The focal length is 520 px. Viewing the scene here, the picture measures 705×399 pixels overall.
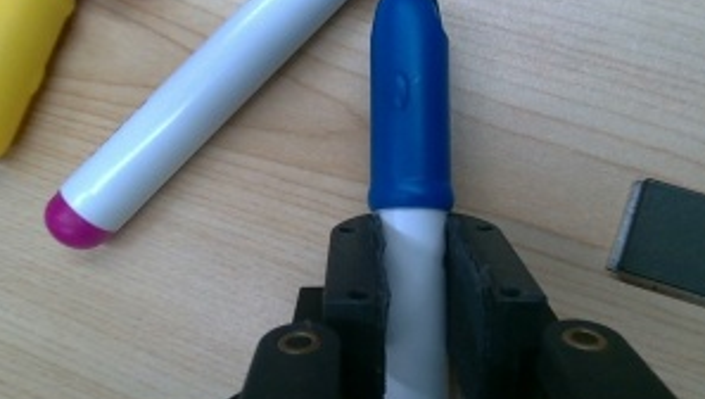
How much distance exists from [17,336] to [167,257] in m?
0.043

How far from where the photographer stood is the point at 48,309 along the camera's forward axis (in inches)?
4.97

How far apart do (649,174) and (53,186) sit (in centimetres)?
14.0

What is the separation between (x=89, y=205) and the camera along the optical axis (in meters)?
0.113

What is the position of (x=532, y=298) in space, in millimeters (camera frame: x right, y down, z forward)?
(24, 13, 68)

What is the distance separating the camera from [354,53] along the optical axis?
0.123 m

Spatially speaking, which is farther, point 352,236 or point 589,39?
point 589,39

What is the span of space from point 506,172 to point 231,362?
7.6cm

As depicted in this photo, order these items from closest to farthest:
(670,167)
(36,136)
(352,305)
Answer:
1. (352,305)
2. (670,167)
3. (36,136)

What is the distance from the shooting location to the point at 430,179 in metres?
0.088

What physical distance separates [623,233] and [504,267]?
49 millimetres

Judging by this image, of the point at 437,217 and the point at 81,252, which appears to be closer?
the point at 437,217

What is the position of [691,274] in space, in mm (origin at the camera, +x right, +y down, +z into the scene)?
(71, 16, 104)

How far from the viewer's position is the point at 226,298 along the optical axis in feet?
0.394

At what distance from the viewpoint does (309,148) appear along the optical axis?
0.399 feet

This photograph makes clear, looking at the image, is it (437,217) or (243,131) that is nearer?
(437,217)

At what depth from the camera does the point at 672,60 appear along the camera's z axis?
11.2 centimetres

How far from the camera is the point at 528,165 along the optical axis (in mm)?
114

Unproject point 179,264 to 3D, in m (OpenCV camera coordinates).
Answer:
(-0.041, 0.016, 0.123)

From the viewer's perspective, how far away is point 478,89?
0.386 feet

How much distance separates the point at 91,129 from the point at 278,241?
56 mm

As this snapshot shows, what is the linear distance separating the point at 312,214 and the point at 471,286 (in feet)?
0.173

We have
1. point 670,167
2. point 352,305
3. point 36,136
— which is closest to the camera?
point 352,305
